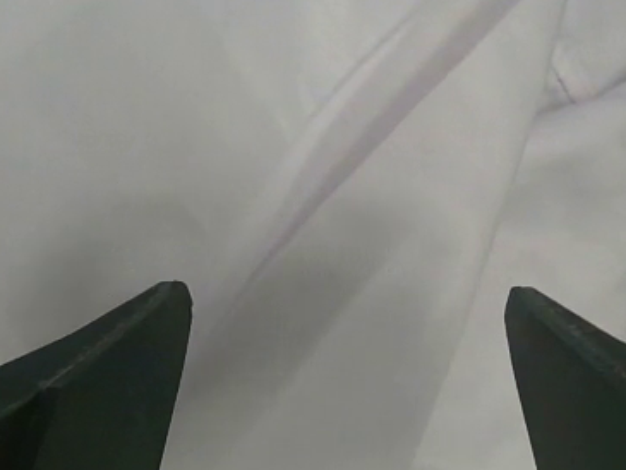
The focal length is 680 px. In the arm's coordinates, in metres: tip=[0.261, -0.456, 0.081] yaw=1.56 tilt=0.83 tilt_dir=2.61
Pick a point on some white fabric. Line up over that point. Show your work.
White fabric: pixel (259, 69)
Where the gripper would land: (272, 256)
Offset right in the picture ≈ -0.004 m
Offset up in the picture ≈ 0.051 m
Picture right, in the arm's axes = (cos(yaw), sin(yaw)) = (cos(1.56), sin(1.56)) = (0.011, 1.000)
Picture up, in the arm's axes = (-sin(yaw), cos(yaw)) = (-1.000, 0.011)
Move = offset right * picture right + offset up * picture up = -0.004 * (0.011, 1.000) + 0.051 * (-1.000, 0.011) = (-0.051, -0.003) m
Goal = tip + move = (0.261, -0.456) + (-0.051, -0.003) = (0.210, -0.459) m
Length of the move = sqrt((-0.051)^2 + (-0.003)^2) = 0.051 m
Lined up to begin with (within 0.02 m)? 0.051 >= 0.02, so no
